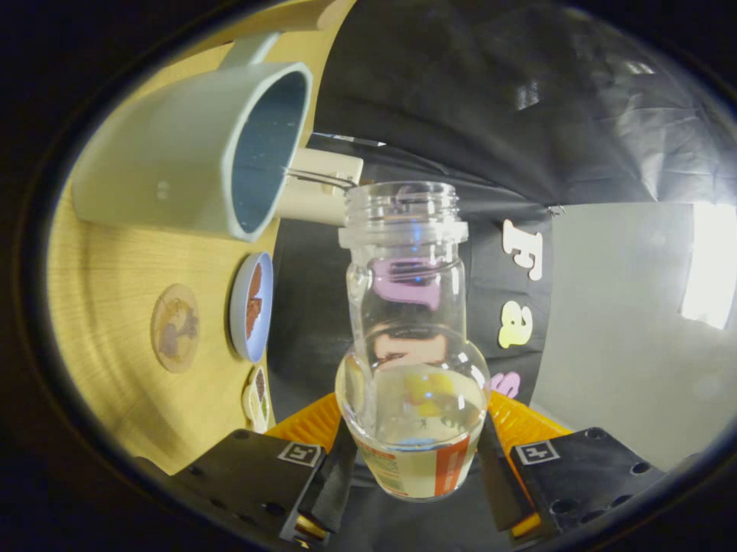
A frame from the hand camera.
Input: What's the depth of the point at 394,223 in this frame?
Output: 79 mm
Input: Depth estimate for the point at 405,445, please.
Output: 77 mm
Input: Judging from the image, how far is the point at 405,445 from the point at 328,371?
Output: 773 mm
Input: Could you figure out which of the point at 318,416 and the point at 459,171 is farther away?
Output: The point at 459,171
